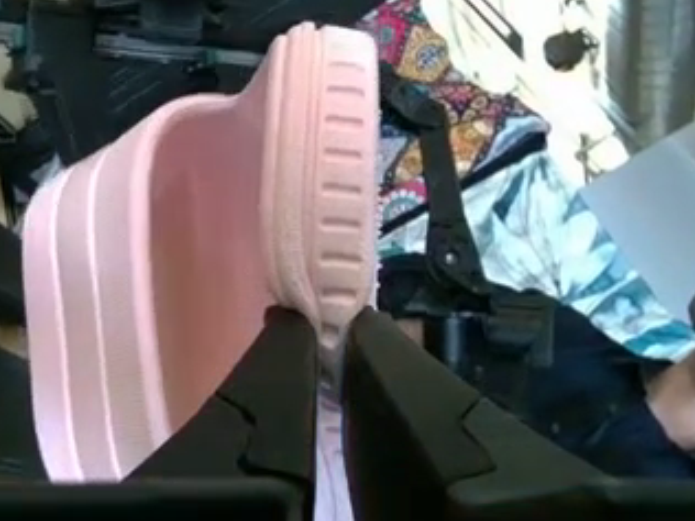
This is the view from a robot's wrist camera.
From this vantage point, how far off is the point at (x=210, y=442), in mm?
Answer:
65
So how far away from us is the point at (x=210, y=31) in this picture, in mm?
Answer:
289
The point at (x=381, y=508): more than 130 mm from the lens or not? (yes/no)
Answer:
No
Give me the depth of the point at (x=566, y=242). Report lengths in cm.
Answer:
229.6
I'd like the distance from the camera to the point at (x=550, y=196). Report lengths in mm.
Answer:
2331
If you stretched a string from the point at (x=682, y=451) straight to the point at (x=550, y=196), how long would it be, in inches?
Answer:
58.2
